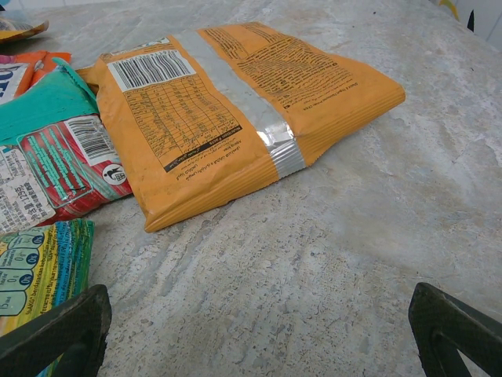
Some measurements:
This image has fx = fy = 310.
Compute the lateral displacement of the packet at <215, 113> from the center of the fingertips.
Left: 24 millimetres.

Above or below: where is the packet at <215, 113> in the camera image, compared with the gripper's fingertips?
Above.

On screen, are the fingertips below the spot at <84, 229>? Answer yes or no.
Yes.

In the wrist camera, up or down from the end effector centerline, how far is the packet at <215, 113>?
Up: 37 millimetres.

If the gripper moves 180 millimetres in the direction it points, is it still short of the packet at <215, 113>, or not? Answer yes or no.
No.

